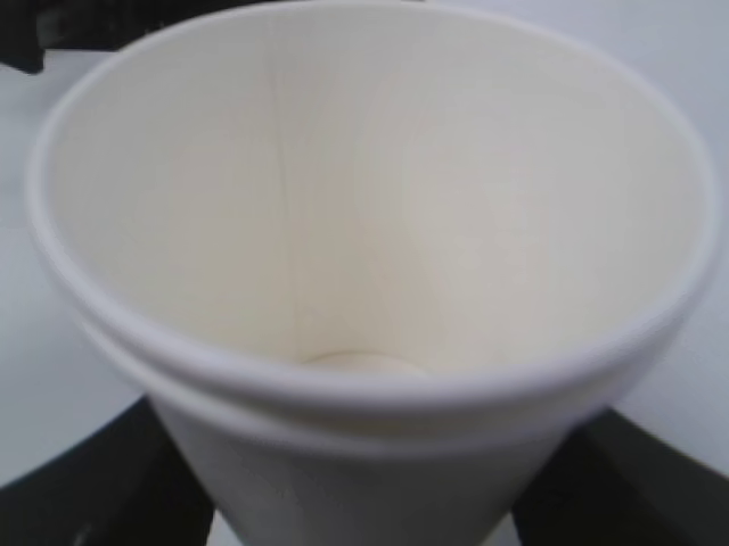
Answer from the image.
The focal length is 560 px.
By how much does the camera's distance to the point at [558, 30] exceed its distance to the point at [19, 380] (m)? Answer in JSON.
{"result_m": 0.202}
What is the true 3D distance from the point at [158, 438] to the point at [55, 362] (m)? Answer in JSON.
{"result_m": 0.118}
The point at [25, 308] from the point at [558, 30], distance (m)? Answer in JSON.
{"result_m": 0.344}
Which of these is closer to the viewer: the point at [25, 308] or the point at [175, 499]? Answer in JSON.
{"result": "point at [175, 499]"}
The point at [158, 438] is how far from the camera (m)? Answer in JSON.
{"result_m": 0.079}
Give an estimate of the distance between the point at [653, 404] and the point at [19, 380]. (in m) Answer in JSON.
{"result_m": 0.182}
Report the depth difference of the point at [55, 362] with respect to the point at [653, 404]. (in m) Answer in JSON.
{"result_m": 0.026}
